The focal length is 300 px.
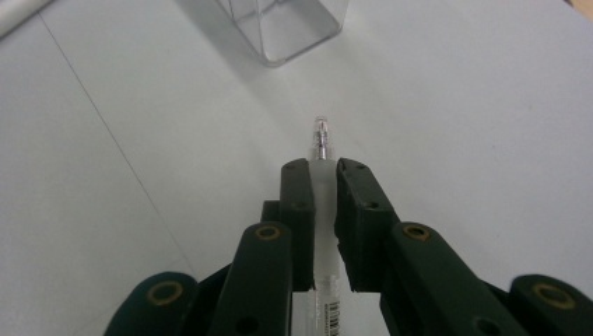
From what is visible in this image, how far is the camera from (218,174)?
0.165 meters

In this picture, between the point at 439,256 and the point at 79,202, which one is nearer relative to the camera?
the point at 439,256

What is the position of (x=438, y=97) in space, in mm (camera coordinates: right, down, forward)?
(87, -43, 185)

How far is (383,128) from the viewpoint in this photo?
0.177 meters

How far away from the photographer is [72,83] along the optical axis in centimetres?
18.0

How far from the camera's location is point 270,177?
165 millimetres

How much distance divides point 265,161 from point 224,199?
0.030m

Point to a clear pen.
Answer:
[320, 147]

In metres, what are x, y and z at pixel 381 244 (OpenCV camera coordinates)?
(0.022, 0.019, 0.077)

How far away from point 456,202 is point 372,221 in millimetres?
112

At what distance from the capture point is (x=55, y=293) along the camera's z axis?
0.472 ft

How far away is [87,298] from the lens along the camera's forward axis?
0.471ft

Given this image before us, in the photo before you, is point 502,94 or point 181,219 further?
point 502,94

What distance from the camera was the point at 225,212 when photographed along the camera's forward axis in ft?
0.521

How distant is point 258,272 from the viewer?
2.39 inches

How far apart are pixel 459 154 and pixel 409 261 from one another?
133 millimetres

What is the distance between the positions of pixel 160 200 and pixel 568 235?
8.59 inches

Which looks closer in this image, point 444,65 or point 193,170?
point 193,170
